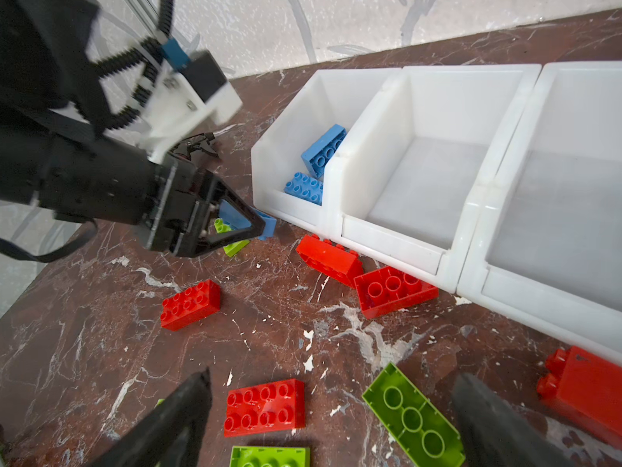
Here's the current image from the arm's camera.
Suppose the red toy brick at pixel (266, 407) was accidentally set down in the red lego at pixel (598, 394)'s spot. To return it, should it go right or left in this view?
[a] right
[b] left
b
Would you be wrong to say the red lego at pixel (598, 394) is in neither the centre nor the right of the picture?
[a] no
[b] yes
b
Would the blue lego at pixel (315, 158) need a longer hook than the red toy brick at pixel (266, 407) to pull it in to the camera?
[a] yes
[b] no
a
